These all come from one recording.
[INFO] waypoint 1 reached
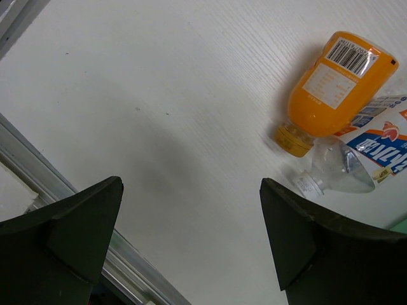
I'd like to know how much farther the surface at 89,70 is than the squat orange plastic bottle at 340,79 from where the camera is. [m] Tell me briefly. The surface at 89,70 is 0.077 meters farther back.
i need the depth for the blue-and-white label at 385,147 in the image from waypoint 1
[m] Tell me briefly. Close to 0.225 meters.
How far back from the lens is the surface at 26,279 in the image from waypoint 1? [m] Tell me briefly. Depth: 0.069 meters.
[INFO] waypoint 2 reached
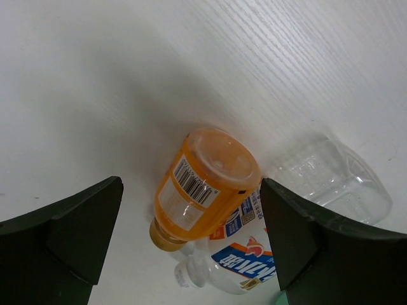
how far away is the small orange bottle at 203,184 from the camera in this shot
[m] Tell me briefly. I'd say 0.163 meters.
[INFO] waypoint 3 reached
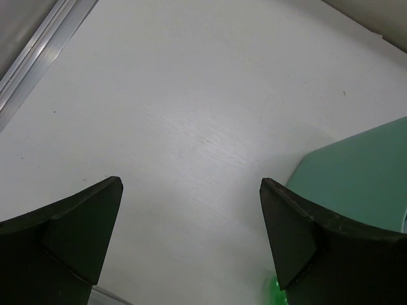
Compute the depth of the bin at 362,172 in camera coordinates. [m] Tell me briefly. About 0.270 meters.
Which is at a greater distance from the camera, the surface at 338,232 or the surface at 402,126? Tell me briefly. It would be the surface at 402,126.
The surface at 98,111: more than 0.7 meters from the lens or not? no
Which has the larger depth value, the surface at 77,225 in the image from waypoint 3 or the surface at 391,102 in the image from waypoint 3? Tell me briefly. I'd go with the surface at 391,102 in the image from waypoint 3.
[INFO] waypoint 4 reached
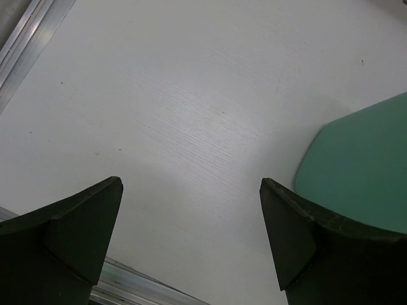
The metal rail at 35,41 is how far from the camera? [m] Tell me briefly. I'd say 0.395 meters.
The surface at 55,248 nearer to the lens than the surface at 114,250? yes
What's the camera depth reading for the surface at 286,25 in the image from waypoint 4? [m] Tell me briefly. Looks like 0.463 meters.
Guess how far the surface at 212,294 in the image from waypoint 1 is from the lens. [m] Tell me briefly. Maybe 0.341 meters.
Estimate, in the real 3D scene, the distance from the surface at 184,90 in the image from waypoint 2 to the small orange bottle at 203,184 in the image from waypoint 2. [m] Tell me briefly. Looks like 0.088 meters.
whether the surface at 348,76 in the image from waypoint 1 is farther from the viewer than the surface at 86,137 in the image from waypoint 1 no
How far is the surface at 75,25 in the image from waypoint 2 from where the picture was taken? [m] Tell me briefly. Depth: 0.191 meters.
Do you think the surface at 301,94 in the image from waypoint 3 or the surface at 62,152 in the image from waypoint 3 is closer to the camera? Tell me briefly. It looks like the surface at 62,152 in the image from waypoint 3 is nearer.
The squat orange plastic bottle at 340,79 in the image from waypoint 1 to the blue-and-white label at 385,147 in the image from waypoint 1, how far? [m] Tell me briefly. My estimate is 0.076 meters.
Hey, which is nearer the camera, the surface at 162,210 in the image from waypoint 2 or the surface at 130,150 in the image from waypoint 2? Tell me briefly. I'd say the surface at 162,210 in the image from waypoint 2.
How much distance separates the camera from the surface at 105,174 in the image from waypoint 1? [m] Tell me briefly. Roughly 0.315 meters.
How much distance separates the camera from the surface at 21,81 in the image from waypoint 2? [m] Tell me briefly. Roughly 0.209 meters from the viewpoint.
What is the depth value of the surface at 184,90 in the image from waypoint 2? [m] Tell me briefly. Estimated at 0.210 meters.
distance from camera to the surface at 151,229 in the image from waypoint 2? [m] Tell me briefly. I'd say 0.236 meters.
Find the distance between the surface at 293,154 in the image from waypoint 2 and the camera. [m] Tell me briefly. About 0.231 meters.
